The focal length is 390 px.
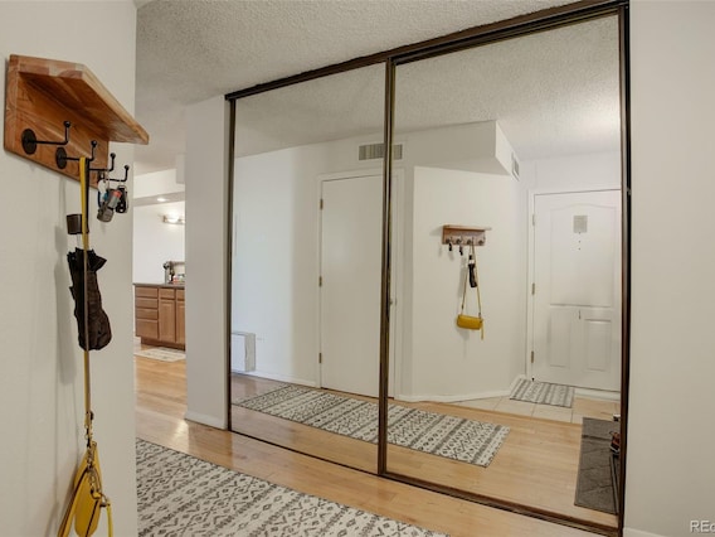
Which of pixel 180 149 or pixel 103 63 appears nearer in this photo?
pixel 103 63

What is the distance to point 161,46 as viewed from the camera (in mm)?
2302

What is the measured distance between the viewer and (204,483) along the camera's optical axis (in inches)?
86.2

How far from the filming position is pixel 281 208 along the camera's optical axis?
12.1 feet

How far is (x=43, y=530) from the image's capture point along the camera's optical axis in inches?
39.4

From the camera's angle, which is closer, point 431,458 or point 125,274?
point 125,274

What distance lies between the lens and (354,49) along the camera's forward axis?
7.52 ft

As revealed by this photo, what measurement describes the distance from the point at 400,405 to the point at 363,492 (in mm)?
1109

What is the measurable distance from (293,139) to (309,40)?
1330 mm

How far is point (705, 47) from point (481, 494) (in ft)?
7.51

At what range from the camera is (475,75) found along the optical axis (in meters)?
2.47

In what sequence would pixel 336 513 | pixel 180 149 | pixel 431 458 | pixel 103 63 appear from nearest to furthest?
pixel 103 63
pixel 336 513
pixel 431 458
pixel 180 149

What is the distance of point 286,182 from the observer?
366 centimetres

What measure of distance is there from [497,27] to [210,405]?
3141mm

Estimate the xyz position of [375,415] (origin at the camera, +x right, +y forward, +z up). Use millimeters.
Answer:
(146, 3008, -1143)

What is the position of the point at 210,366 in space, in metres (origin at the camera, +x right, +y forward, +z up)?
(-1.12, 3.01, -0.75)

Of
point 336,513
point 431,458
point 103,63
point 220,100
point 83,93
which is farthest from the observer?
point 220,100

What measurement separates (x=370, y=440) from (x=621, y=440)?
1542 millimetres

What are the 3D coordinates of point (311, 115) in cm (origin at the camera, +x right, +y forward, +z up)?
(-37, 316, 125)

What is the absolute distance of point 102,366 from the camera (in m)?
1.28

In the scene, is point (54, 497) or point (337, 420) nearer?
point (54, 497)

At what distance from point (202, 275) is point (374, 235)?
1.41 metres

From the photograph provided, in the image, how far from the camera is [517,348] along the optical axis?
3.02 m
